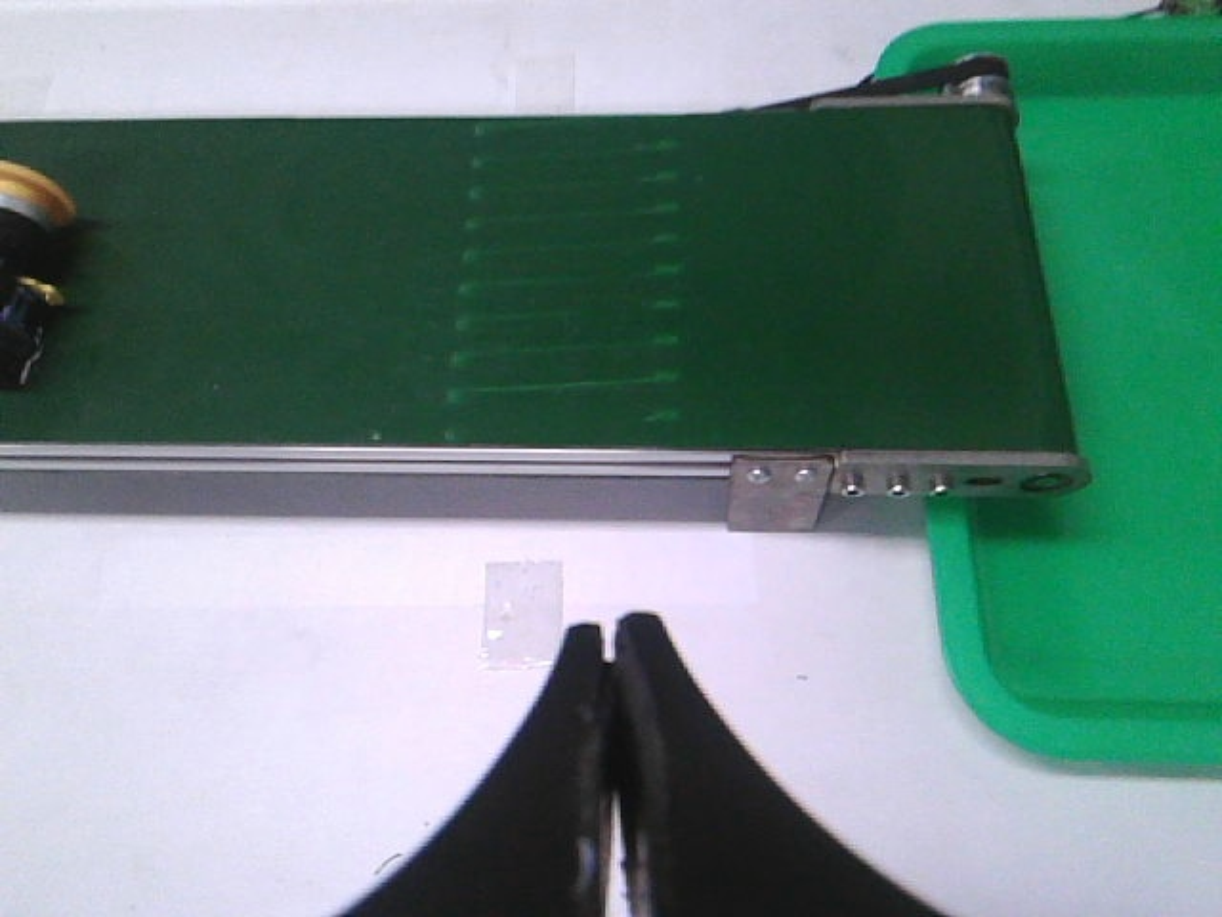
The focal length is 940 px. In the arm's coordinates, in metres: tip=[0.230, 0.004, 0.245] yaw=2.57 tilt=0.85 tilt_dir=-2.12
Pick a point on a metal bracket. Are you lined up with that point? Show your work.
Metal bracket: at (778, 491)
Spot straight below the gripper: (645, 855)
Gap right in the picture ≈ 0.051 m
Gap up in the picture ≈ 0.111 m
Picture right, in the arm's axes = (cos(yaw), sin(yaw)) = (cos(2.57), sin(2.57)) = (-0.841, 0.541)
Picture up, in the arm's axes = (-sin(yaw), cos(yaw)) = (-0.541, -0.841)
Move = gap right · picture right + gap up · picture up = 0.051 · (-0.841, 0.541) + 0.111 · (-0.541, -0.841) = (-0.103, -0.066) m
Goal = tip + move = (0.230, 0.004) + (-0.103, -0.066) = (0.127, -0.062) m
Length of the move = √((-0.103)² + (-0.066)²) = 0.122 m
Lined up (within 0.02 m)? 0.122 ≥ 0.02, so no
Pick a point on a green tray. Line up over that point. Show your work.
Green tray: at (1079, 602)
Spot straight below the gripper: (645, 855)
Gap right in the picture ≈ 0.161 m
Gap up in the picture ≈ 0.082 m
Picture right, in the arm's axes = (cos(yaw), sin(yaw)) = (cos(2.57), sin(2.57)) = (-0.841, 0.541)
Picture up, in the arm's axes = (-sin(yaw), cos(yaw)) = (-0.541, -0.841)
Move = gap right · picture right + gap up · picture up = 0.161 · (-0.841, 0.541) + 0.082 · (-0.541, -0.841) = (-0.180, 0.018) m
Goal = tip + move = (0.230, 0.004) + (-0.180, 0.018) = (0.050, 0.022) m
Length of the move = √((-0.180)² + 0.018²) = 0.181 m
Already lined up (within 0.02 m)? 0.181 ≥ 0.02, so no
